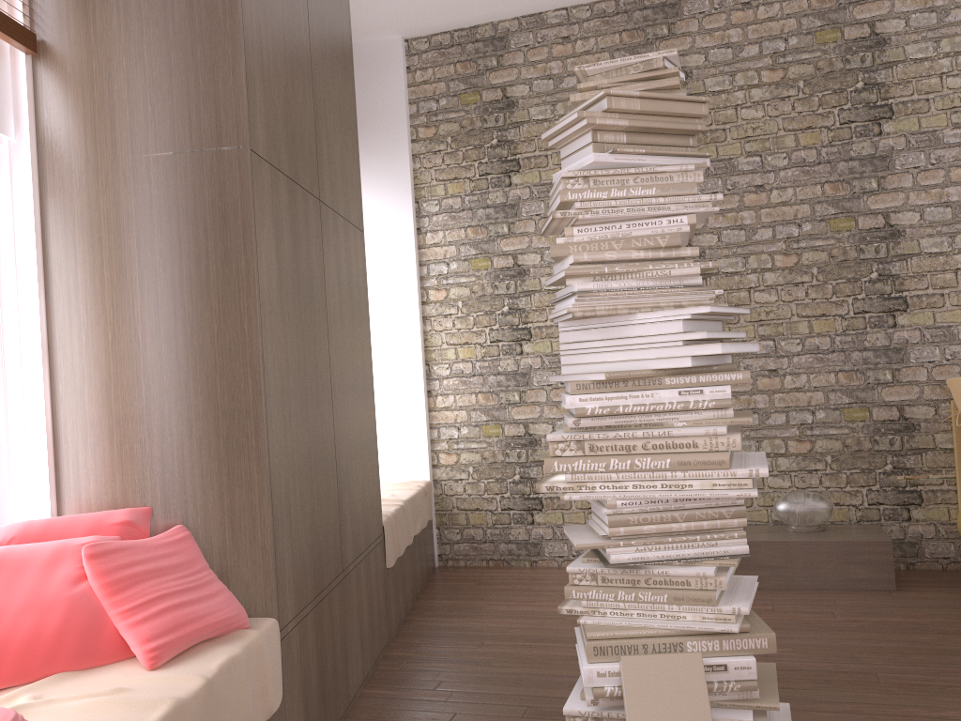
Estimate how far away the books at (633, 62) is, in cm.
257.9
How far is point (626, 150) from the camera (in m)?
2.59
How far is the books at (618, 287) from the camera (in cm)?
258.8
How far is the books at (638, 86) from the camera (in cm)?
259.4
